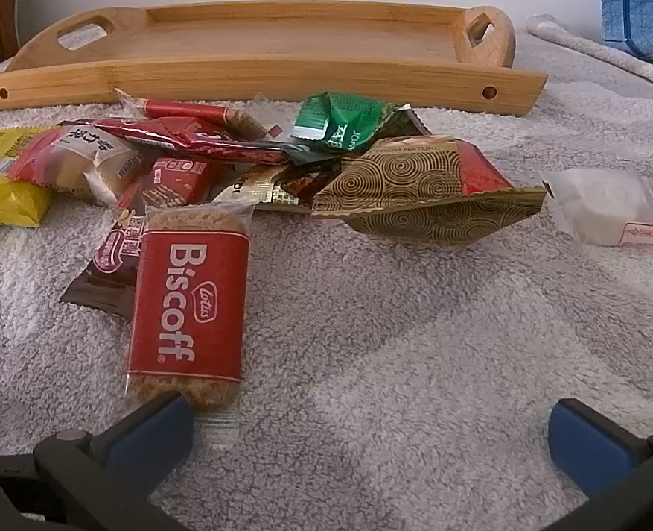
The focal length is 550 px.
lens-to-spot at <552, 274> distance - 18.9 centimeters
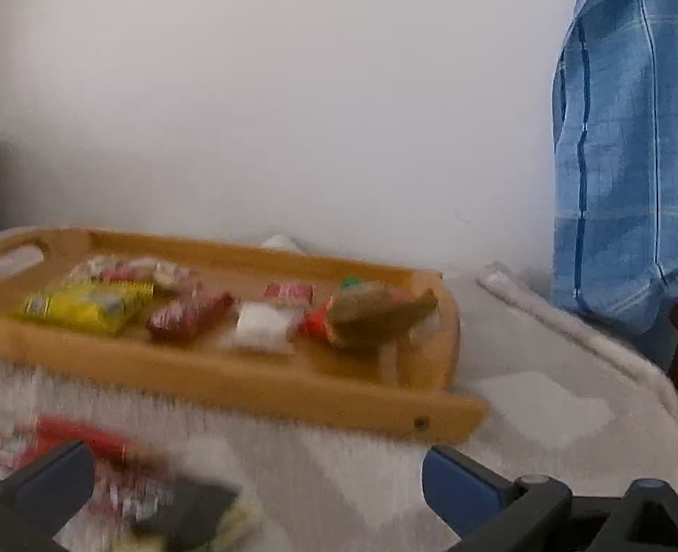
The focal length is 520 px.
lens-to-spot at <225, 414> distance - 26.2 centimeters
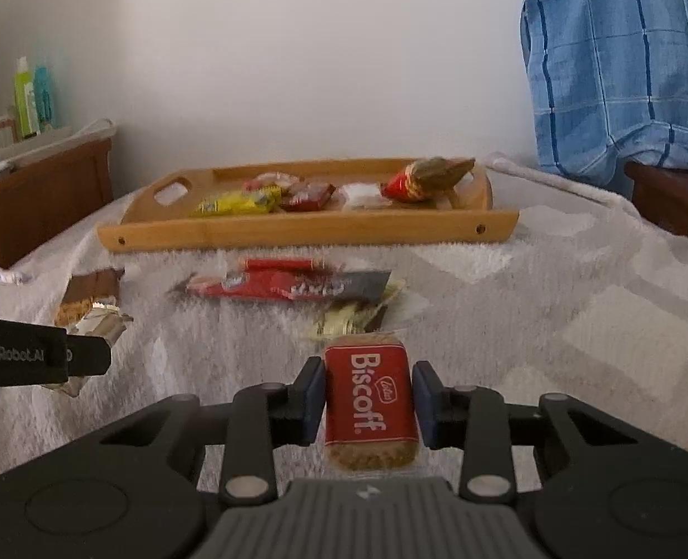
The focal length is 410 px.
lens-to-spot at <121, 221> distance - 36.3 centimeters
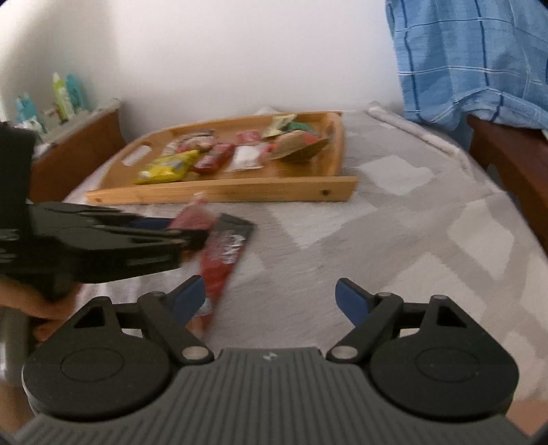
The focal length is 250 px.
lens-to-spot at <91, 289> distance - 21.5 centimeters
